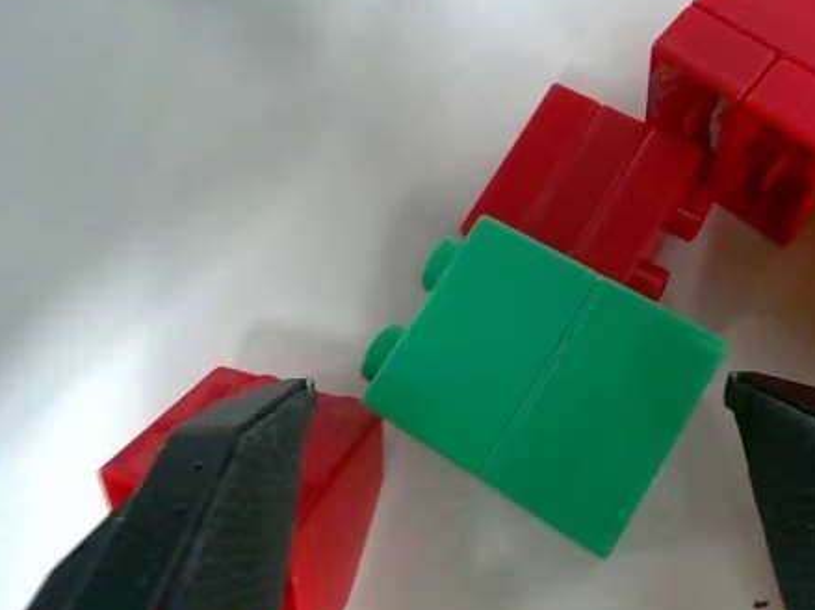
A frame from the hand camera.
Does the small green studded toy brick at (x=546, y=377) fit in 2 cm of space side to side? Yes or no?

no

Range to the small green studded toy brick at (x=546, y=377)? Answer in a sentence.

The estimated depth of the small green studded toy brick at (x=546, y=377) from the camera is 3.8 in.

